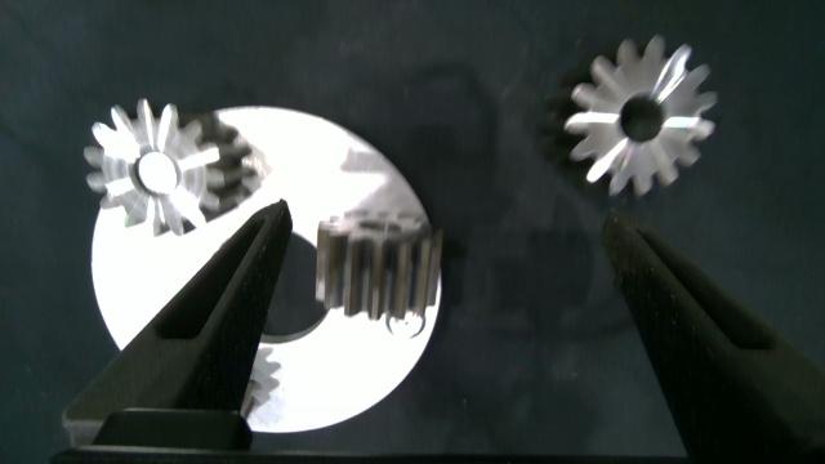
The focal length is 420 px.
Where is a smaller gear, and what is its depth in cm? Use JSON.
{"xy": [379, 249], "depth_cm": 12.5}
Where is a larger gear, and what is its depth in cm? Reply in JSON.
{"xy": [646, 90], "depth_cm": 13.5}
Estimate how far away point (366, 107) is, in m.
0.16
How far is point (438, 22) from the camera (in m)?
0.15
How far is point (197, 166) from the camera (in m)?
0.13
